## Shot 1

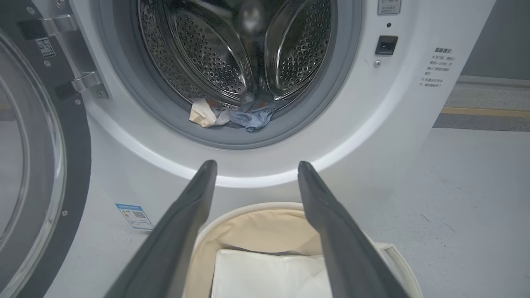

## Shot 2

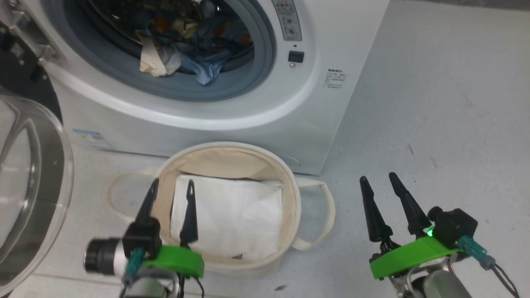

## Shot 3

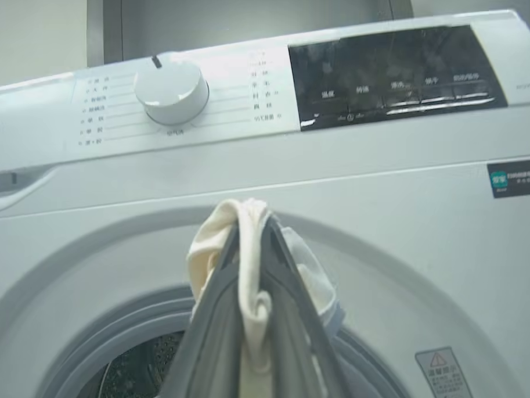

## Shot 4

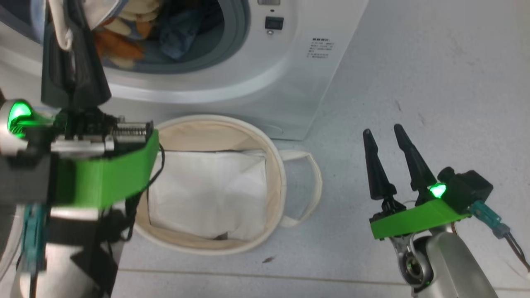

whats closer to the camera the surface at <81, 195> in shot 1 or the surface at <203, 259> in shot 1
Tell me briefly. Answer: That would be the surface at <81, 195> in shot 1.
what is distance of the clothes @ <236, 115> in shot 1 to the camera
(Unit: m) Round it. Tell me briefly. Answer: The camera is 0.38m from the clothes @ <236, 115> in shot 1.
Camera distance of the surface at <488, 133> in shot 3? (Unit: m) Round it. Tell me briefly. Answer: Looks like 0.20m.
